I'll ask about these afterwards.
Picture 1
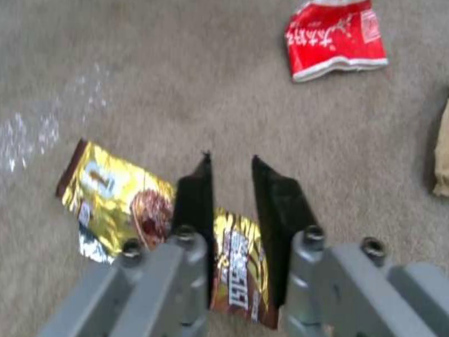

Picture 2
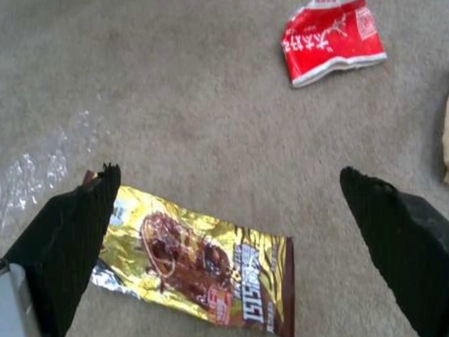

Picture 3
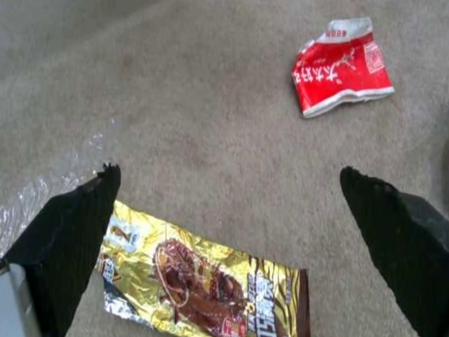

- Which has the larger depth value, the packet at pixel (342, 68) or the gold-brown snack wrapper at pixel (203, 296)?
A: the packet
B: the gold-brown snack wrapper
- A
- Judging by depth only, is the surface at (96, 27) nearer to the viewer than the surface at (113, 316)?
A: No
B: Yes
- A
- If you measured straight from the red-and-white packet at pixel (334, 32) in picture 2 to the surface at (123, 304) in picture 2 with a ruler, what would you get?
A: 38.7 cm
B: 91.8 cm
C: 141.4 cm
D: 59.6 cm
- A
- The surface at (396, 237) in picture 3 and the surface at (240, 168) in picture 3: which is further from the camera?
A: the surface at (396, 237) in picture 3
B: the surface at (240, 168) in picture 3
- B
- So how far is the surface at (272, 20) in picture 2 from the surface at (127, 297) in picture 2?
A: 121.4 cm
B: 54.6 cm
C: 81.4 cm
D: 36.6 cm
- D
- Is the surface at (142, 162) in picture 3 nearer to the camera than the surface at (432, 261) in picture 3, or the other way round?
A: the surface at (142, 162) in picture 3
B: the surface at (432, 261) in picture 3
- B
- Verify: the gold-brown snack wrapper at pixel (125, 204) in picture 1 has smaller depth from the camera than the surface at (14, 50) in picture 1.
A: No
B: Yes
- B
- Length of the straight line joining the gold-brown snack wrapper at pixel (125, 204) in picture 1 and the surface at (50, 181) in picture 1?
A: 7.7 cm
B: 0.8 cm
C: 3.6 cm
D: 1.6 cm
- A
